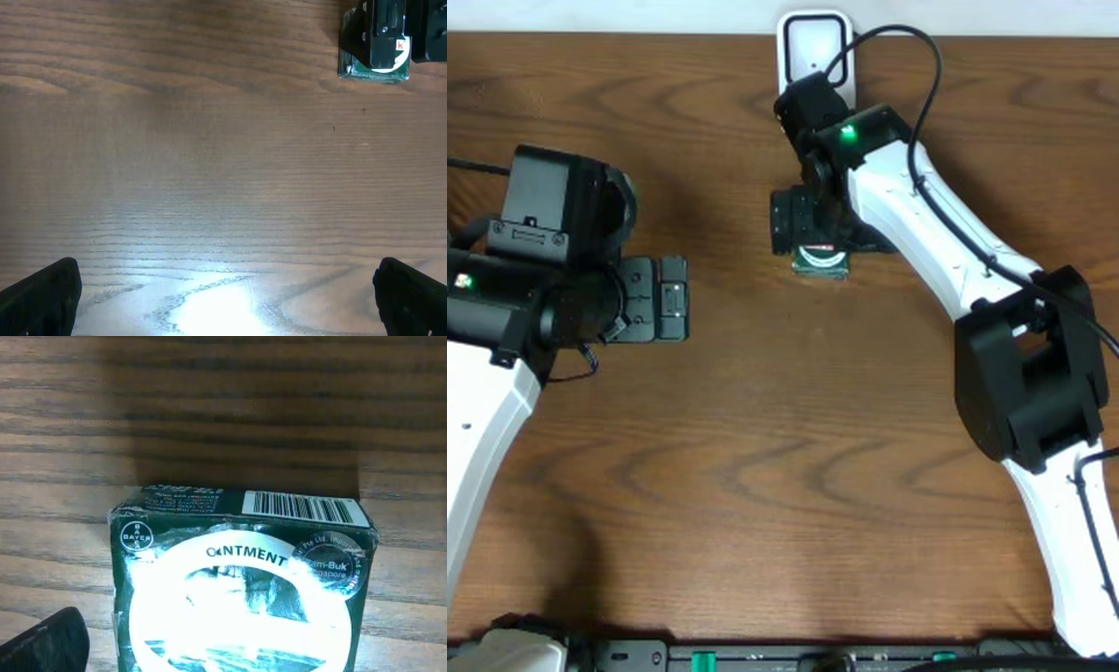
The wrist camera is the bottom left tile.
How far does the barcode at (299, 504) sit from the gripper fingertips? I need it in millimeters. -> ~33 mm
